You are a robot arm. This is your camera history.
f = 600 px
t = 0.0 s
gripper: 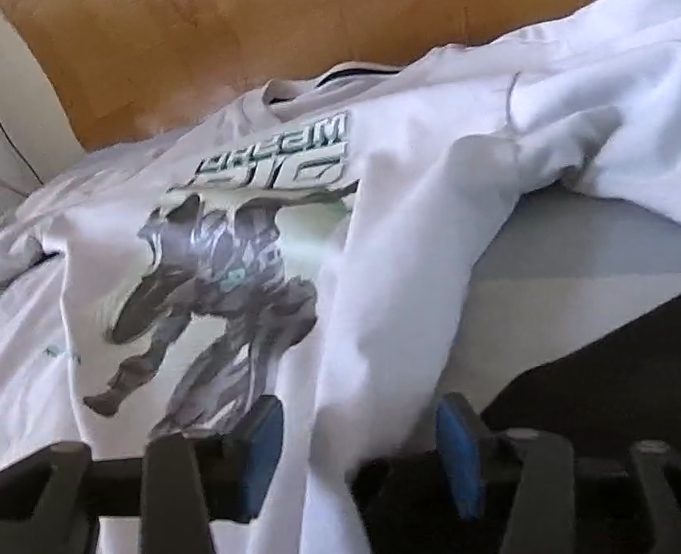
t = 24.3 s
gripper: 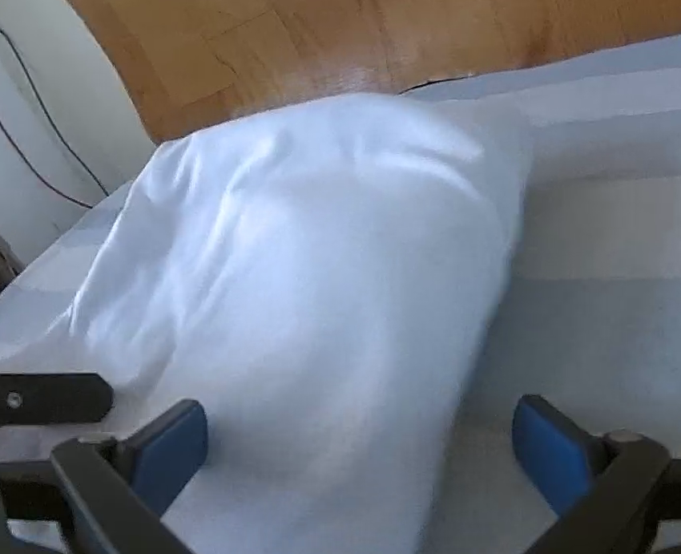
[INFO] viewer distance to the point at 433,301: 14.4 cm
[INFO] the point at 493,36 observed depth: 38.1 cm
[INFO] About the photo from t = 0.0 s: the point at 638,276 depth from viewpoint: 18.9 cm
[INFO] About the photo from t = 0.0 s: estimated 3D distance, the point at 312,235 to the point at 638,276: 15.0 cm
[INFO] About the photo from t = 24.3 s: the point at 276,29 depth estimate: 46.9 cm
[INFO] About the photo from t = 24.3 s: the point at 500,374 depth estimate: 19.3 cm
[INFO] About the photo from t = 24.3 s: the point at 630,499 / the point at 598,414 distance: 9.8 cm
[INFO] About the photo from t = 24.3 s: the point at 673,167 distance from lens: 23.2 cm
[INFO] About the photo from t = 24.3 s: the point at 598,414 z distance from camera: 16.2 cm
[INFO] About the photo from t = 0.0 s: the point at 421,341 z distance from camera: 17.2 cm
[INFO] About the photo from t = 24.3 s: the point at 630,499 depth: 7.1 cm
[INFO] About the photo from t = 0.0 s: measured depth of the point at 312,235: 28.1 cm
